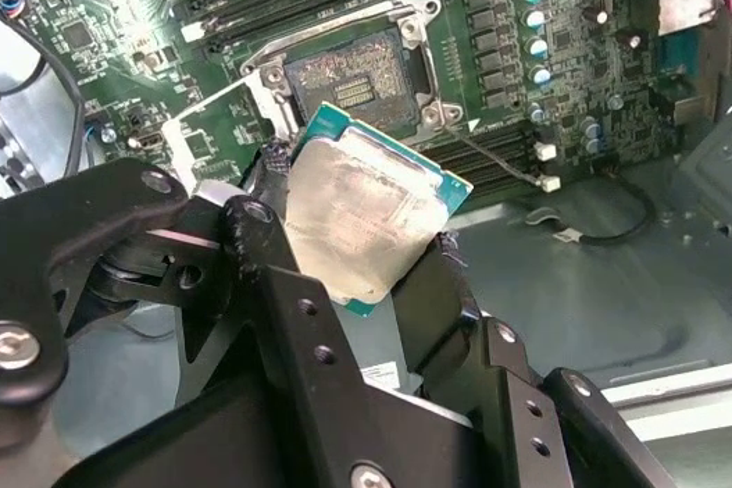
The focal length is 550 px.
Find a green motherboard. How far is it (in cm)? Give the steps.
Pixel: (492, 32)
Endpoints: (63, 59), (666, 59)
Size in pixels = 666 - 63 = 603 px
Actual size ≈ 30.3 cm
Distance from the camera = focal length × actual size / size in pixels = 550 × 30.3 / 603 = 27.6 cm
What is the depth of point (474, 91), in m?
0.285
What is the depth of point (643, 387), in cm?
19.9
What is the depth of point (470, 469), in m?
0.083
